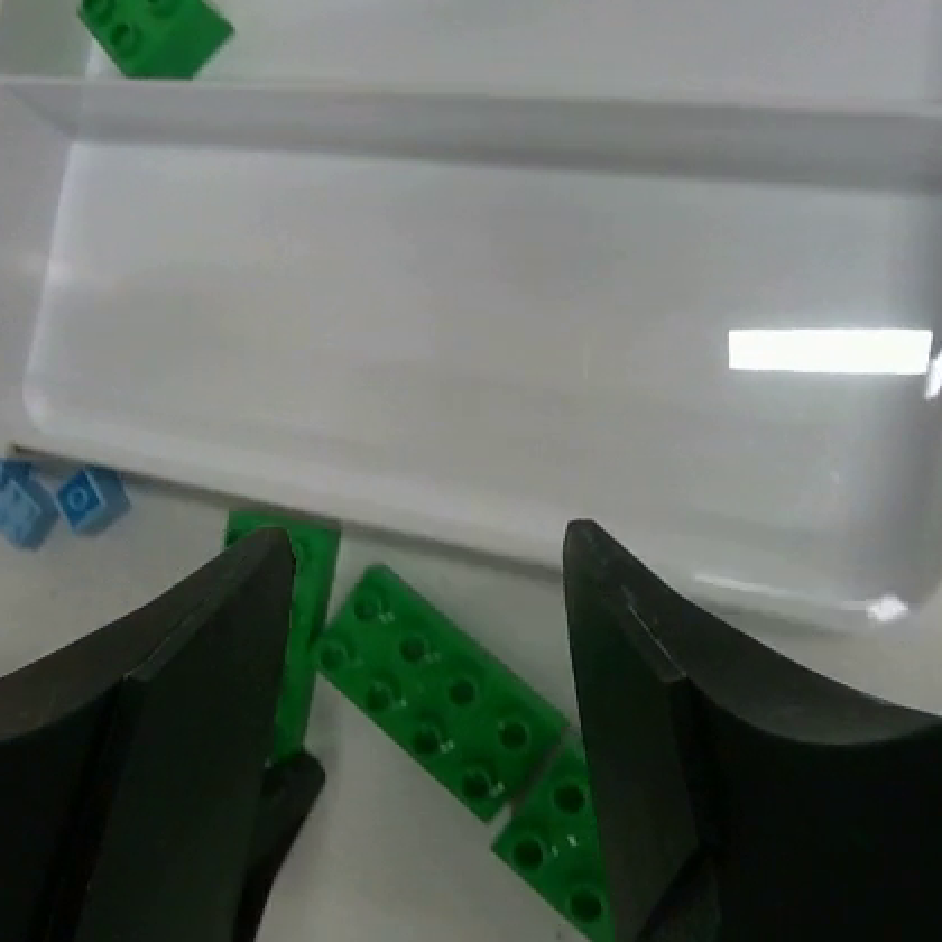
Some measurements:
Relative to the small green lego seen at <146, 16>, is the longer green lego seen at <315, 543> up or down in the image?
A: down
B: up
A: down

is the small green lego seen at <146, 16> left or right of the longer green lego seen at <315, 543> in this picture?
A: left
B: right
A: left

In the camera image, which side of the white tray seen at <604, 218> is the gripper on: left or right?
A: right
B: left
B: left

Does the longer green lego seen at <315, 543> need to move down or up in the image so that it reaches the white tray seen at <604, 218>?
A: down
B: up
B: up

